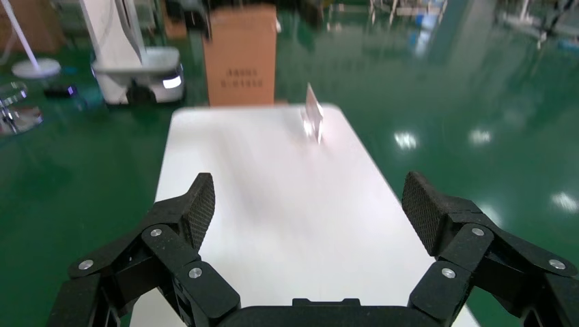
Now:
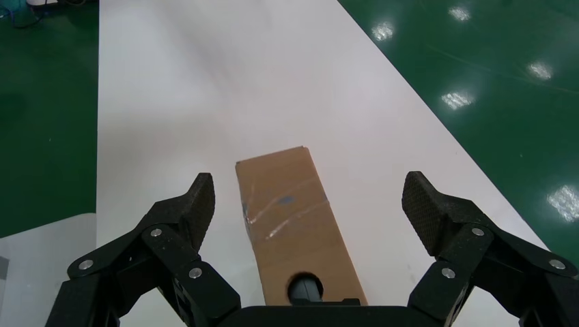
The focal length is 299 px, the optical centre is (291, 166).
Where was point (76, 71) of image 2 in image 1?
[128, 162]
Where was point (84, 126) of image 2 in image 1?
[120, 216]
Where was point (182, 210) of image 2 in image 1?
on the gripper
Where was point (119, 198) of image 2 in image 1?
out of view
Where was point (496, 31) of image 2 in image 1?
[523, 176]
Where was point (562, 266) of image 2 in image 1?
on the gripper
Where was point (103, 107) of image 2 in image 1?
hidden
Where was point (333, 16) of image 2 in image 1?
[372, 179]
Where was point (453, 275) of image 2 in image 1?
on the gripper
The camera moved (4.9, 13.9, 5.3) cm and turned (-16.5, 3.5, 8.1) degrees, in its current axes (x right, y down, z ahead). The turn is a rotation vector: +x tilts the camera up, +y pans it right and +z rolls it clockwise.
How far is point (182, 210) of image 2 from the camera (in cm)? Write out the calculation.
In image 1: it moves with the camera, so can't triangulate
Depth: about 11.4 cm
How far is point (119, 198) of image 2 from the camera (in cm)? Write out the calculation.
In image 1: out of view, so can't triangulate
Depth: about 45.7 cm
